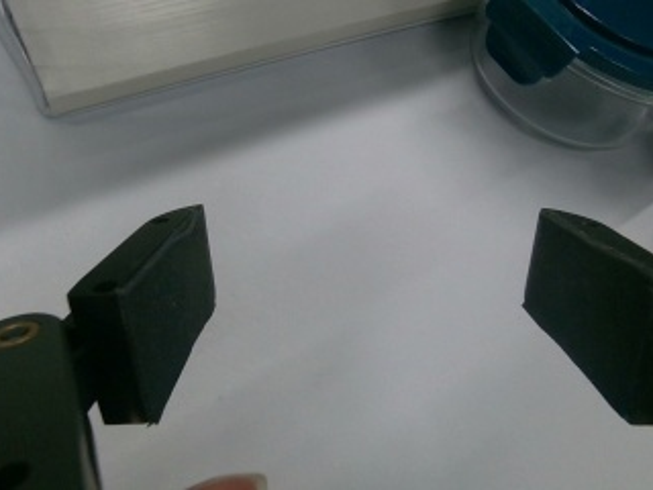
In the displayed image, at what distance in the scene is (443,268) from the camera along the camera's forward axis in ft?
0.673

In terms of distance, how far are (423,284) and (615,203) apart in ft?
0.434

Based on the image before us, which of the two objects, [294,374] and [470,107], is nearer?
[294,374]

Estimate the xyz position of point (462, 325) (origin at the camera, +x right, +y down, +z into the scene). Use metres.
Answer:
(0.060, 0.036, 0.194)

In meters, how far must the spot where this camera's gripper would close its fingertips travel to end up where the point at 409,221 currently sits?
0.106

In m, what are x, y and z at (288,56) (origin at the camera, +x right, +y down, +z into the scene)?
(-0.020, -0.103, 0.241)

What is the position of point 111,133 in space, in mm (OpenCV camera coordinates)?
(-99, -51, 206)

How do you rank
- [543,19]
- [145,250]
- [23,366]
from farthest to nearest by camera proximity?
1. [543,19]
2. [145,250]
3. [23,366]

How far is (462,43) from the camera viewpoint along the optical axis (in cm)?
27.9

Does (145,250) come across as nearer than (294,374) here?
Yes

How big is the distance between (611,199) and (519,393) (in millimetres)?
132

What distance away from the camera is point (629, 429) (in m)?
0.186

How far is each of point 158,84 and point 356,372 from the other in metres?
0.160

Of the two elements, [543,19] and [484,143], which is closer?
[543,19]

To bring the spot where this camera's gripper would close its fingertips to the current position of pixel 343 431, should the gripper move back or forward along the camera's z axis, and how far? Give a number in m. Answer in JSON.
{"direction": "forward", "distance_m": 0.055}

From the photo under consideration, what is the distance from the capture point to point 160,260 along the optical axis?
0.267ft

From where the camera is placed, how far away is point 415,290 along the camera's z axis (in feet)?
0.647

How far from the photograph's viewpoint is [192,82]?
224mm

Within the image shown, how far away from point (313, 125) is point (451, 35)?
0.408 feet

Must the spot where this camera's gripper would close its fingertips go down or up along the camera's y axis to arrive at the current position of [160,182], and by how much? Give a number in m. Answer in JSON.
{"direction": "up", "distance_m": 0.030}

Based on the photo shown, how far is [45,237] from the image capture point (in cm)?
17.9

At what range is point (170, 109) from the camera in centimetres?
21.7

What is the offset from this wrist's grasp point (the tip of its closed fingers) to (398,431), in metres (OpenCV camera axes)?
(0.014, 0.070, 0.058)

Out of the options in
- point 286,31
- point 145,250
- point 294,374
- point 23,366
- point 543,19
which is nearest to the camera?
point 23,366

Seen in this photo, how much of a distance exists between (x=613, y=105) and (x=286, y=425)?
0.742 feet

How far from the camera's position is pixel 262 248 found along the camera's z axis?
19.4 centimetres

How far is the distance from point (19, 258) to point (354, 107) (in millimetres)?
169
